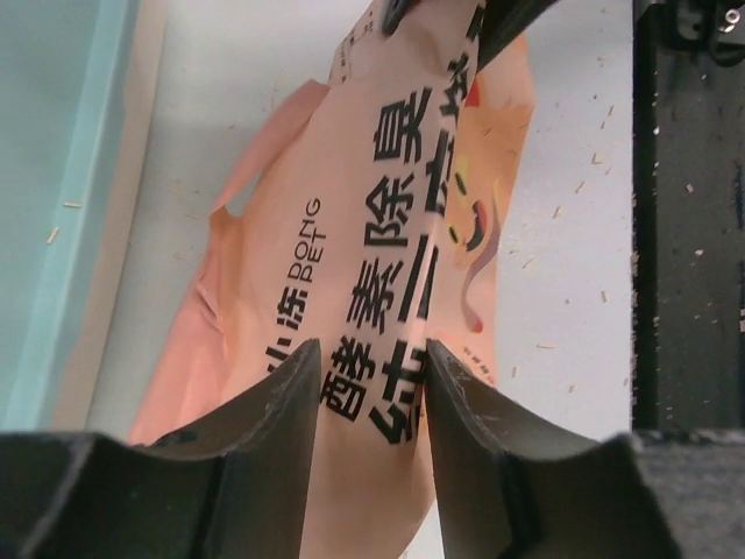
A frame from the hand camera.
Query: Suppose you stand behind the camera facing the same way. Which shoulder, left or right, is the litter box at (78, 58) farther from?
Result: right
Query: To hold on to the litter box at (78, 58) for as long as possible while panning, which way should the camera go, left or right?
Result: left
